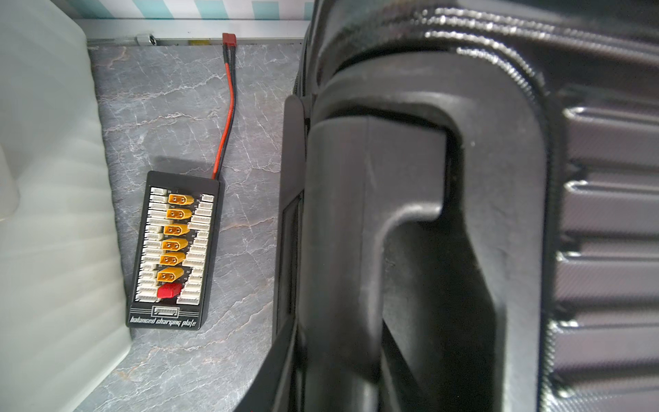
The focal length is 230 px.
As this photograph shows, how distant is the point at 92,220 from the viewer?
0.192 m

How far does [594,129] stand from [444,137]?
0.156 feet

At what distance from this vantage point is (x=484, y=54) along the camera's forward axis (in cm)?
6.3

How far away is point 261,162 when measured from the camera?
0.254m

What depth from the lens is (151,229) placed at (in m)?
0.220

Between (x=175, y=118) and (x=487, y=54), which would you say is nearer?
(x=487, y=54)

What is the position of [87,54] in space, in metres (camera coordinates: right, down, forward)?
(-0.227, -0.127, 0.213)

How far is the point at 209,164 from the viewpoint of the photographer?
24.4cm

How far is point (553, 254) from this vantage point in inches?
2.73

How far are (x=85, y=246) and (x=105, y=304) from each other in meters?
0.051

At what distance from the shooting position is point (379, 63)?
0.063m

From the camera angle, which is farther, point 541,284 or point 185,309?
point 185,309

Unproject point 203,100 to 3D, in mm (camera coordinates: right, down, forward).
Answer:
(-135, -100, 243)

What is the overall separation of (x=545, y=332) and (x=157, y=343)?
0.312 metres

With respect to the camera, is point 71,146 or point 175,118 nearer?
point 71,146

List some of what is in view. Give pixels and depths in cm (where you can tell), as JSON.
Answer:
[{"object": "small charging board", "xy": [174, 249], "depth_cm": 21.8}, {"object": "white box", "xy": [54, 213]}]

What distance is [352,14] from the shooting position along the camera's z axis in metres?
0.064

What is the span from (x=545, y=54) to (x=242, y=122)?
24.7cm
